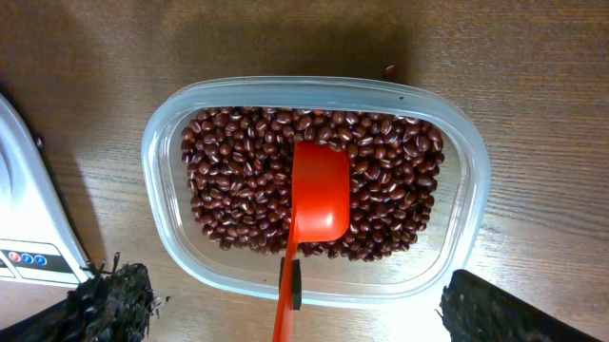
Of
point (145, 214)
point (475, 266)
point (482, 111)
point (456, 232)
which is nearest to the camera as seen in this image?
point (456, 232)

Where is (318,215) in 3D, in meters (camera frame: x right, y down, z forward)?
(0.008, 0.022, 0.154)

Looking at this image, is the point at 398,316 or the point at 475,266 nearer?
the point at 475,266

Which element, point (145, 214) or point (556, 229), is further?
point (145, 214)

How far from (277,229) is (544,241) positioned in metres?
0.190

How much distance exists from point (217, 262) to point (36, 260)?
0.218 metres

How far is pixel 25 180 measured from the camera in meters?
0.235

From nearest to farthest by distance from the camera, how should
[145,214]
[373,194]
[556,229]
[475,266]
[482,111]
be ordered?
[373,194], [482,111], [556,229], [475,266], [145,214]

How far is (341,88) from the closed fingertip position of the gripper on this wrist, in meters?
0.076

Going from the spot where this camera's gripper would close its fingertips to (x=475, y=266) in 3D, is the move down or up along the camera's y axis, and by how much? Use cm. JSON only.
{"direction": "down", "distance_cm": 3.8}

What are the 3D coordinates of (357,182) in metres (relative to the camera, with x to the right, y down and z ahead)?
(0.029, 0.007, 0.164)

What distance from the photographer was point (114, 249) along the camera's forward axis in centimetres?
28.5

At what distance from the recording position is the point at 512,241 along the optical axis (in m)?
0.219

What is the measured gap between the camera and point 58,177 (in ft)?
0.850

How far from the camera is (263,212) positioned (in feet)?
0.579

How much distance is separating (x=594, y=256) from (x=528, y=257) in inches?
1.60

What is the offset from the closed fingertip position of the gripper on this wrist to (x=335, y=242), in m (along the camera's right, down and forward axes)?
(0.020, 0.008, 0.086)

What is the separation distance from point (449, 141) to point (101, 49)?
0.737ft

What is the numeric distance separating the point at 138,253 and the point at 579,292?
36.1 centimetres

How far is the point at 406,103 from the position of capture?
0.120 metres

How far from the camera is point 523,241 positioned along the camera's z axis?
0.218 m

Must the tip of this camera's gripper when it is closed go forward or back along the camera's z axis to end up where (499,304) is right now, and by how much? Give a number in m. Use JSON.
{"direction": "back", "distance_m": 0.023}

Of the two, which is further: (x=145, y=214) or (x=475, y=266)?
(x=145, y=214)

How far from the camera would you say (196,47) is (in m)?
0.196

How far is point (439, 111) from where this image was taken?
121 mm

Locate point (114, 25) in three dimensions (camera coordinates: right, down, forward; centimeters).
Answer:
(-12.2, -9.4, 19.9)

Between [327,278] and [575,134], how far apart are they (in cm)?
17.2
